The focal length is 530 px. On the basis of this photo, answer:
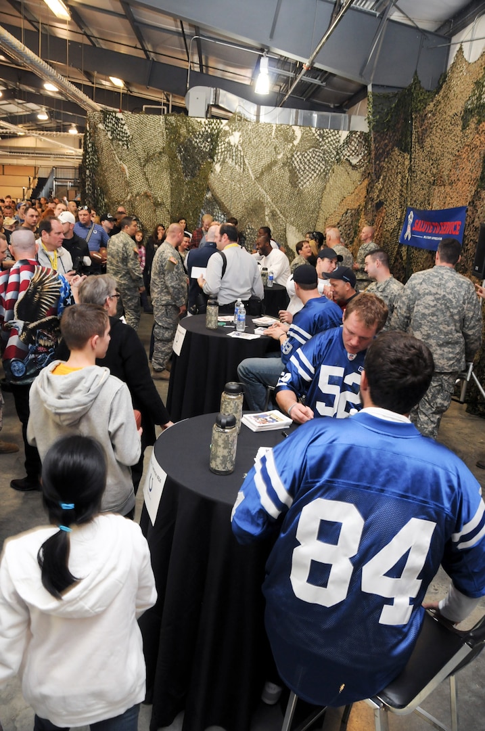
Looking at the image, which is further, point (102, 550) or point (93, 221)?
point (93, 221)

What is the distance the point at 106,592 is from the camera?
1170 mm

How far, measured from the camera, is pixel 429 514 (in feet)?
4.13

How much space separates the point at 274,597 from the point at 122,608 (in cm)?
42

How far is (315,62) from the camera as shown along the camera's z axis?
8.08 metres

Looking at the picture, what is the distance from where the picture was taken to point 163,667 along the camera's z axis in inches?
70.5

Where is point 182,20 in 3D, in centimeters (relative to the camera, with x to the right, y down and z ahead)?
(-85, -494, 765)

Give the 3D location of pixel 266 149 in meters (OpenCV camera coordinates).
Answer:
(0.46, -4.09, 10.14)

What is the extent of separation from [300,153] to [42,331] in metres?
8.33

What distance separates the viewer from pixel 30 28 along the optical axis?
36.4 ft

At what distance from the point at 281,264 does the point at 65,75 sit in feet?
34.7

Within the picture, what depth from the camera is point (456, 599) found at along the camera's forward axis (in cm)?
150

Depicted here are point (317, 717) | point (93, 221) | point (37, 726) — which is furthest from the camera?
point (93, 221)

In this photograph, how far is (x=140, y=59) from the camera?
11.7m

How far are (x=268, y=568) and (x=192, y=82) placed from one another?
42.3ft

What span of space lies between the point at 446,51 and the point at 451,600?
7.57 meters

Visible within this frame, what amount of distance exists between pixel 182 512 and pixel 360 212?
351 inches

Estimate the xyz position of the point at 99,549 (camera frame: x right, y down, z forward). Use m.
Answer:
(-0.32, 0.41, 1.18)

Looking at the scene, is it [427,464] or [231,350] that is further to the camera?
[231,350]

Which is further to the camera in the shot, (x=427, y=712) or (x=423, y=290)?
(x=423, y=290)

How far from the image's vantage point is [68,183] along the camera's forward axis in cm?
2428

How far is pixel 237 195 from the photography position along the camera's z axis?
10367 mm

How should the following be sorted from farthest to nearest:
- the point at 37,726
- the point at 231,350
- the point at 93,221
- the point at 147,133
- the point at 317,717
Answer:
the point at 147,133 > the point at 93,221 > the point at 231,350 > the point at 317,717 > the point at 37,726
